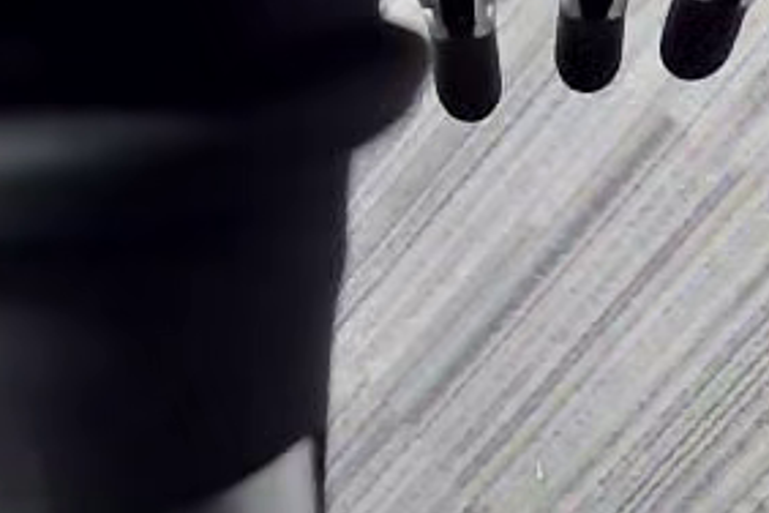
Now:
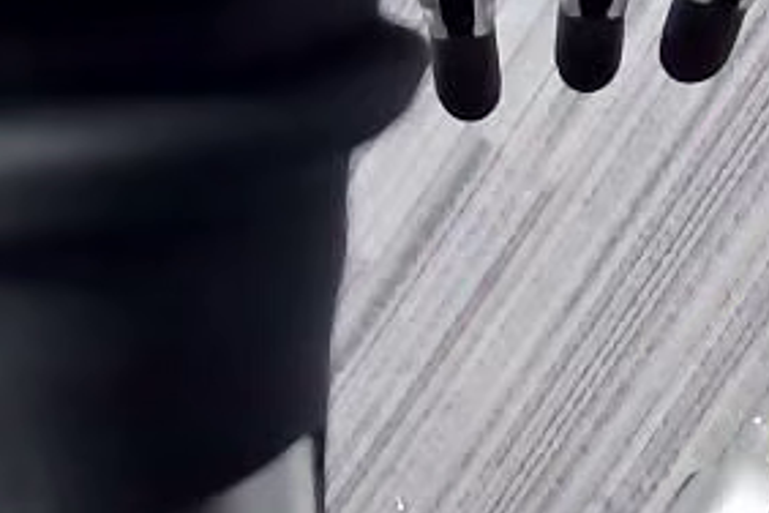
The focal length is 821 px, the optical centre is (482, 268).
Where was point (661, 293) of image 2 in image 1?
out of view
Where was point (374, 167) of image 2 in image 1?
[553, 134]
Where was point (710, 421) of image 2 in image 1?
out of view
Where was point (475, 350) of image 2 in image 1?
[636, 331]
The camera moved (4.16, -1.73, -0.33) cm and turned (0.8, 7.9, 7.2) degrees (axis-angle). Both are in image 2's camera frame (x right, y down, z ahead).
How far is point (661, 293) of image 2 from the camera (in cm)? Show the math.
Same point in image 1: out of view, so can't triangulate
Depth by eye ~ 60.5 cm
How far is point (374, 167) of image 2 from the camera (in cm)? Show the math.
Same point in image 1: (553, 134)
Lens distortion: small
With the camera's turn undone = (553, 134) rotated by (-0.8, -7.9, -7.2) degrees = (423, 145)
Parallax in x = 423 - 374 = 49 px
Pixels from centre = 423 - 482 = -59 px
Depth = (focal length * move right - pixels from centre * move ahead) / parallax = (821 * 4.16 - (-59) * (-0.33)) / 49 = (3415.36 - 19.47) / 49 = 3395.89 / 49 = 69.3 cm
